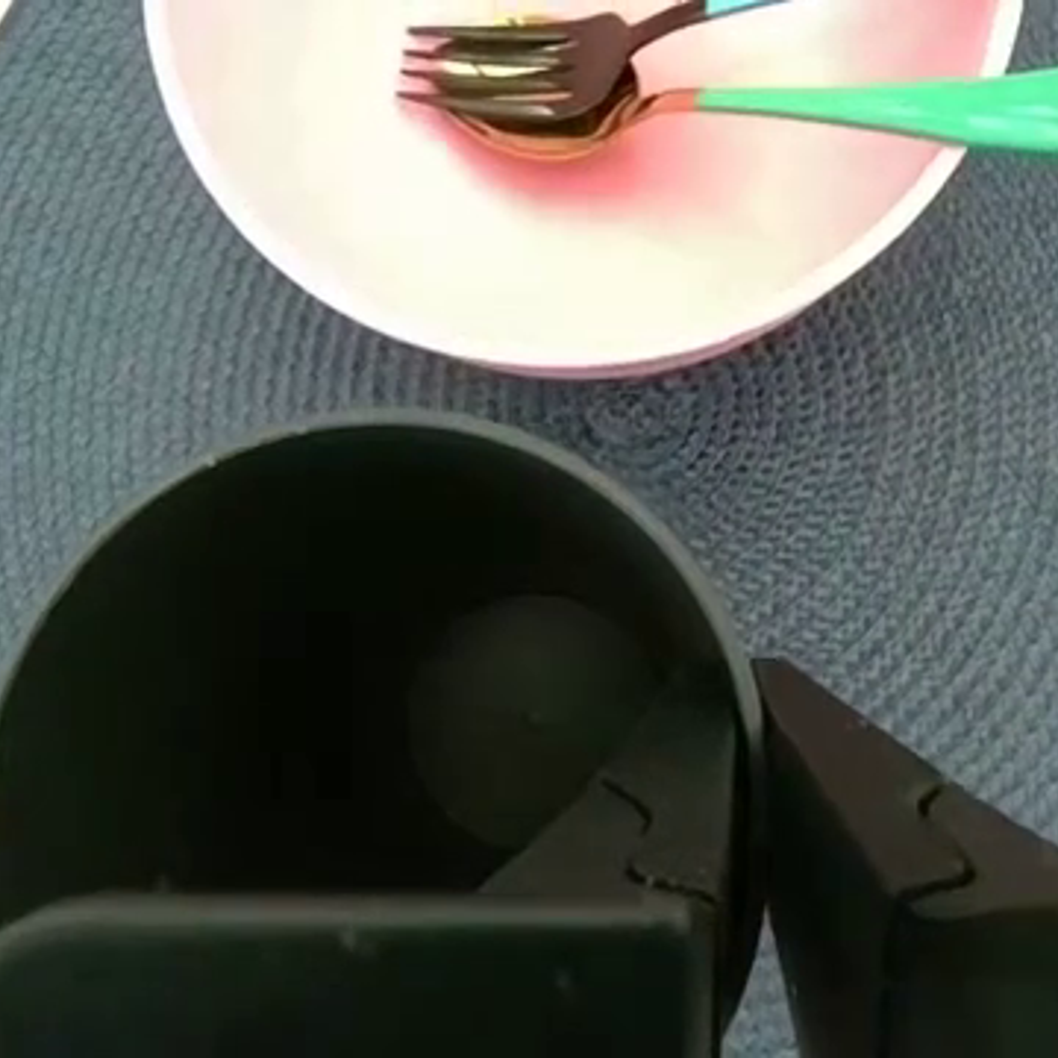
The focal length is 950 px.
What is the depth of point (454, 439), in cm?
9.5
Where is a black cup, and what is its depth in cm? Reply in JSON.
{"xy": [362, 642], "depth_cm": 14.4}
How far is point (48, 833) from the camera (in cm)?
9.8
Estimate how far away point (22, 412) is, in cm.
23.3
